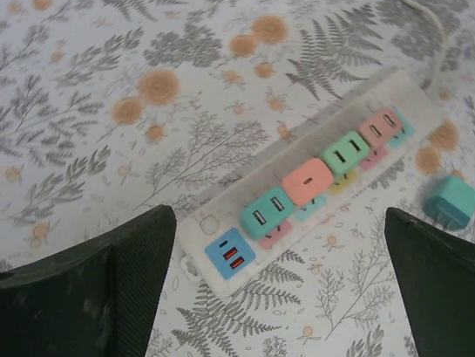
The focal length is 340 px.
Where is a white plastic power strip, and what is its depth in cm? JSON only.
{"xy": [396, 91], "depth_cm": 36.9}
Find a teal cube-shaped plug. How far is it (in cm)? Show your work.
Position in the image: (451, 202)
Endpoints: (439, 222), (466, 183)
Apparent size = sqrt((466 - 439)^2 + (222 - 183)^2) = 47 px
True size ≈ 5.0 cm
Depth = focal length * true size / apparent size = 340 * 5.0 / 47 = 36.2 cm
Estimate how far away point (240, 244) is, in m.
0.304
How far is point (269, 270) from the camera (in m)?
0.331
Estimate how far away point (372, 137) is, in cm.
29.8
